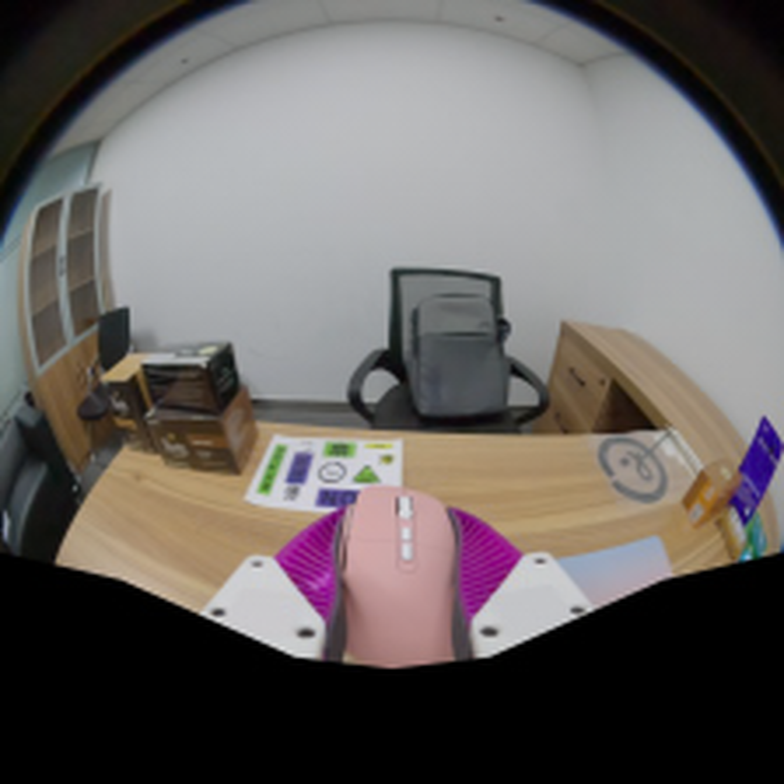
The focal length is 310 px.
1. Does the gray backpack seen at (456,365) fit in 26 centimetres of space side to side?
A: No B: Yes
A
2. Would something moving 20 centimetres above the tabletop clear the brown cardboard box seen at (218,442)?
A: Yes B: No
A
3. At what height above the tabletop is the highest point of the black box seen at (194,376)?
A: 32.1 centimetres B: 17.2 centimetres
B
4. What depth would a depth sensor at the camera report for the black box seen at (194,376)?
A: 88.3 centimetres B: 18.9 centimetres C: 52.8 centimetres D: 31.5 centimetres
D
